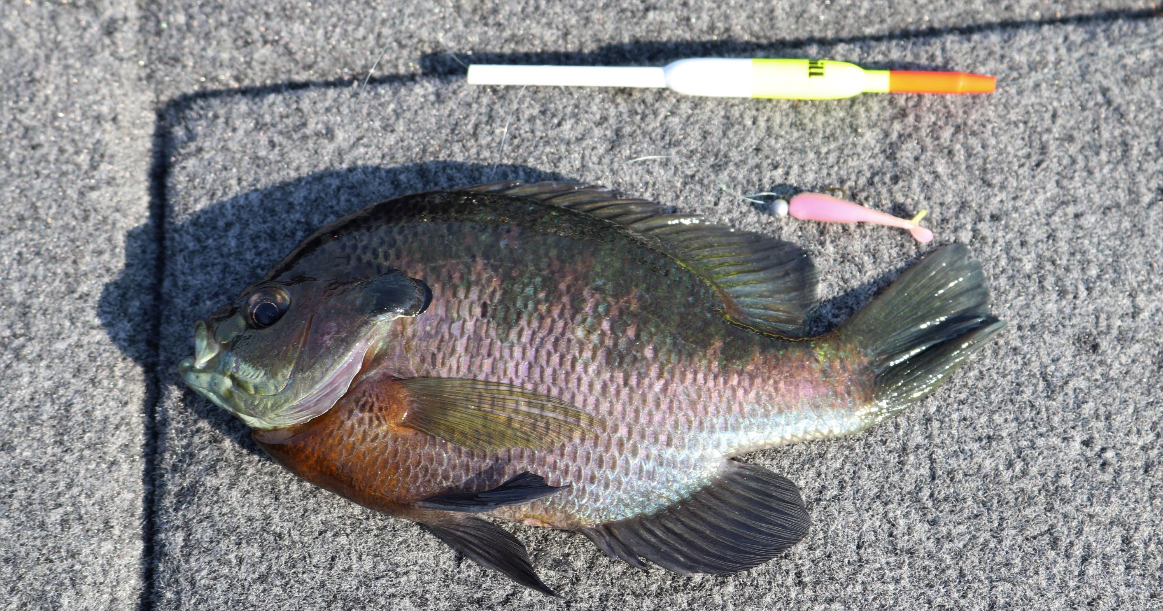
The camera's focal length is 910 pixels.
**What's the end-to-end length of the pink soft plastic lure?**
1.6 in

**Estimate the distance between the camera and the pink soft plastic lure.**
9.7 in

